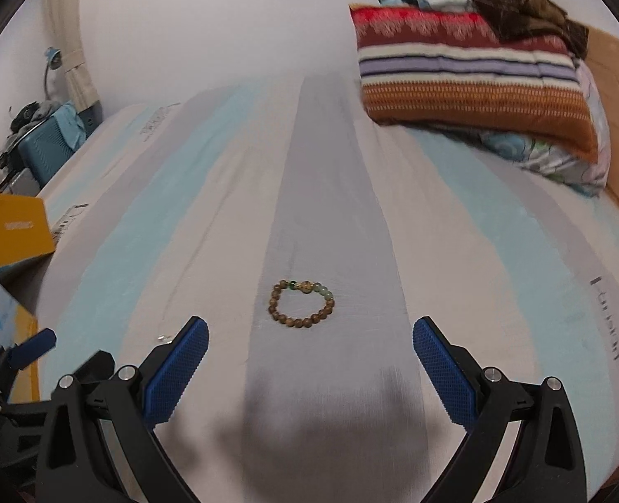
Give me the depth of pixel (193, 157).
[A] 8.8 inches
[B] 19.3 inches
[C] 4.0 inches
[B] 19.3 inches
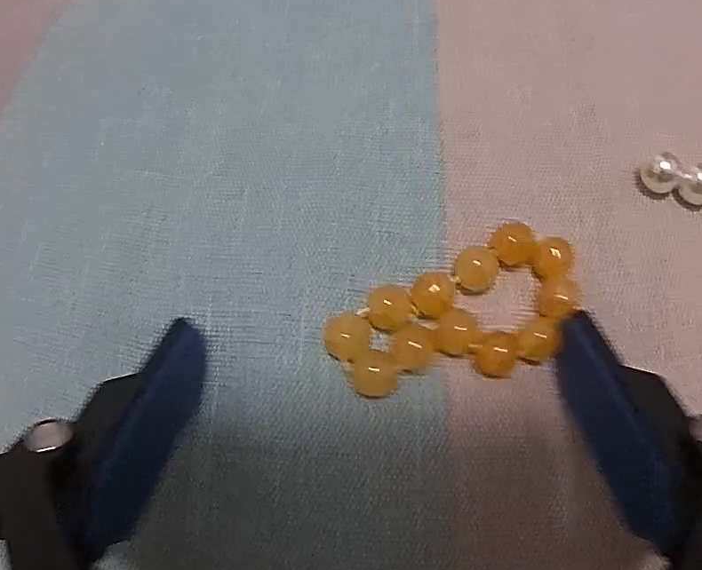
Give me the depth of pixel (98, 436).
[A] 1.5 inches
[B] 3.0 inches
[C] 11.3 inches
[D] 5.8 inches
[B] 3.0 inches
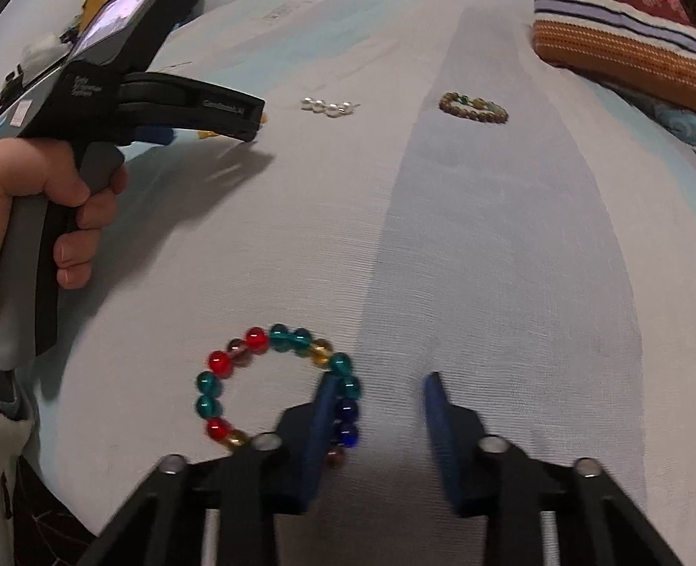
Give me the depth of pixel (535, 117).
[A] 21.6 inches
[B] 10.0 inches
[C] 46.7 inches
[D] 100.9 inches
[B] 10.0 inches
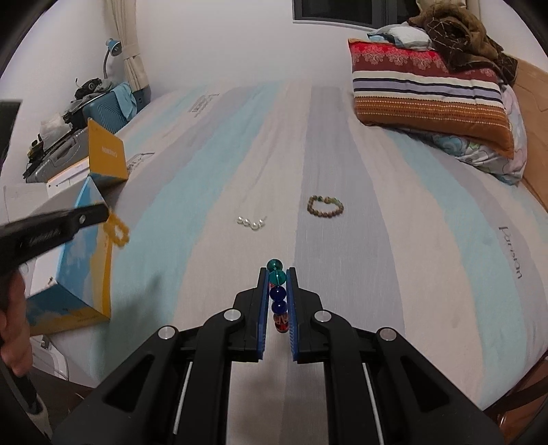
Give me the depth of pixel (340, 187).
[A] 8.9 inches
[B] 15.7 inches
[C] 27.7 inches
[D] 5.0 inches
[B] 15.7 inches
